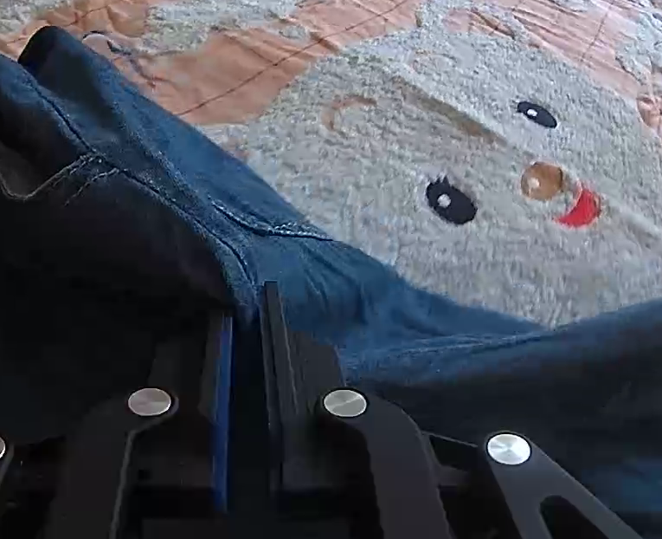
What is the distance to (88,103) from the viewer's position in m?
0.130

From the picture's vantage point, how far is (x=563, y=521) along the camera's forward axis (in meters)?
0.064

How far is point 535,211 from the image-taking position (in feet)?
0.892

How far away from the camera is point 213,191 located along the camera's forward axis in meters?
0.127

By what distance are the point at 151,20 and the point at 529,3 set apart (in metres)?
0.343

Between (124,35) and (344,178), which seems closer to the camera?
(344,178)

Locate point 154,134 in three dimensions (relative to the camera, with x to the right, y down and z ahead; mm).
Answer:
(-46, -35, 130)

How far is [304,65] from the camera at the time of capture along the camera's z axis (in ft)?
1.077

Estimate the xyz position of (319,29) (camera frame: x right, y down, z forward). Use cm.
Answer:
(-0.5, -17.4, 35.9)

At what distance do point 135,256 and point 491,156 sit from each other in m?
0.234

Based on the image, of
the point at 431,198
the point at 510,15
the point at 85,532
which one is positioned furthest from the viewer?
the point at 510,15

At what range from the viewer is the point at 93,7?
0.358 meters

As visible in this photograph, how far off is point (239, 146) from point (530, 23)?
11.66 inches

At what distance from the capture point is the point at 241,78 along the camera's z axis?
317mm

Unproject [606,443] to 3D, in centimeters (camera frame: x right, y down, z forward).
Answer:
(10.0, 6.6, 16.7)

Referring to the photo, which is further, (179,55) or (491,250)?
(179,55)

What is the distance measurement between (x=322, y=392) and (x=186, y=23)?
1.118 ft

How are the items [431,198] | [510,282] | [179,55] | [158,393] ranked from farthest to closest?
[179,55], [431,198], [510,282], [158,393]

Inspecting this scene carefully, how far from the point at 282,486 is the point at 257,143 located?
0.239 m

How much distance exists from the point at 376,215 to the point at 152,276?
0.161 metres

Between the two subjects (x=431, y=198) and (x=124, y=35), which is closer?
(x=431, y=198)

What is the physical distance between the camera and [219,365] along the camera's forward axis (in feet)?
0.298

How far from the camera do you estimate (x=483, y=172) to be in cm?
28.6
